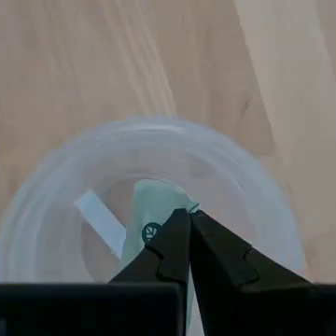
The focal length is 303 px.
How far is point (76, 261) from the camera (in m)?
0.152
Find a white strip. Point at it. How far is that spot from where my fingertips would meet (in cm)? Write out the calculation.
Where the fingertips would meet: at (187, 221), depth ~ 10.9 cm
White strip: at (98, 222), depth ~ 15.3 cm
Forward = object depth - fingertip depth = 15.3 - 10.9 = 4.4 cm
Right of the fingertips ~ -4.0 cm
Down from the fingertips ~ 0.8 cm
Distance = sqrt(forward**2 + right**2 + down**2) = sqrt(4.4**2 + (-4.0)**2 + 0.8**2) = 6.0 cm
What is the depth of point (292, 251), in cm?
16.5
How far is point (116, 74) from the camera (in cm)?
15.6
